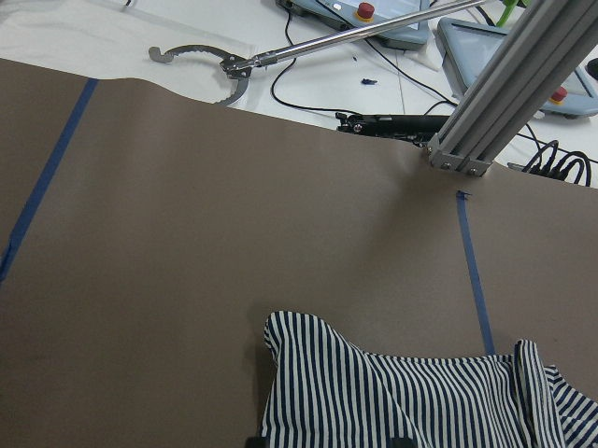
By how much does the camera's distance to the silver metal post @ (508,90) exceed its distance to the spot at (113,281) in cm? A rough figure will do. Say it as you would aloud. Seven centimetres
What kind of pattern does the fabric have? Dark and white stripes
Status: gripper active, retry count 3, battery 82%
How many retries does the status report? The status reports 3 retries.
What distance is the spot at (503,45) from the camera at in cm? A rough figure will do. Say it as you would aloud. Thirty-nine centimetres
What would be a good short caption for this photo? Cloth on a robot's work table
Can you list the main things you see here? Fabric, brown tabletop, blue tape, metal beam, metal rod, cables, gray devices with red buttons
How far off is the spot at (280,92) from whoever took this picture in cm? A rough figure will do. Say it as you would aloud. Sixty-seven centimetres
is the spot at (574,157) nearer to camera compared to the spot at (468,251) No
